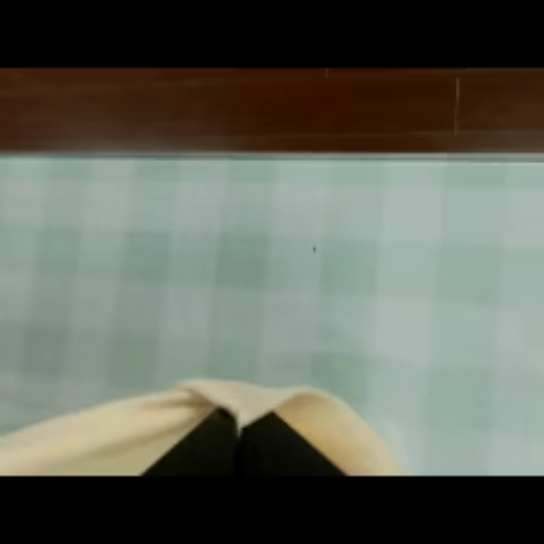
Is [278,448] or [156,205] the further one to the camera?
[156,205]

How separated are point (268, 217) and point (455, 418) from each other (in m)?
0.19

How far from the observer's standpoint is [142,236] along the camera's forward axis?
0.44 meters

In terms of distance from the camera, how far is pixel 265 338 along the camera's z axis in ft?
1.34

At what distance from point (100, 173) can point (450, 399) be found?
0.32m

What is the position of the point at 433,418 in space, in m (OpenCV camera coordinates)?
(0.129, 0.076, 0.364)

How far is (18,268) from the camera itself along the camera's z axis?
451 mm

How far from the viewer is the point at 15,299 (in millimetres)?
448

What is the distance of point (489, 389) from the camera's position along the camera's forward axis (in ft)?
1.19

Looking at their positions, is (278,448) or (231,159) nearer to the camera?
(278,448)

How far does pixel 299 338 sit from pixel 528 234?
6.68 inches

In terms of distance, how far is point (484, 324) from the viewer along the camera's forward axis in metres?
0.38

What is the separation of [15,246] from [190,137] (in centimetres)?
16.8

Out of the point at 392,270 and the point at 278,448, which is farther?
the point at 392,270

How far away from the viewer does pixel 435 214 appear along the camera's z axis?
1.292ft

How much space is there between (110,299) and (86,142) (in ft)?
0.48

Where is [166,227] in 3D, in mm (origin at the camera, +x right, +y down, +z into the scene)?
(-54, -59, 436)

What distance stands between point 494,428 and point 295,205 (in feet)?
0.67

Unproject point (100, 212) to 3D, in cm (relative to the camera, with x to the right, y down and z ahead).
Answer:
(-10.8, -7.2, 44.5)

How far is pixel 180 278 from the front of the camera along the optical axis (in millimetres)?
428

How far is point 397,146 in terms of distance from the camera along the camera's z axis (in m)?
0.41
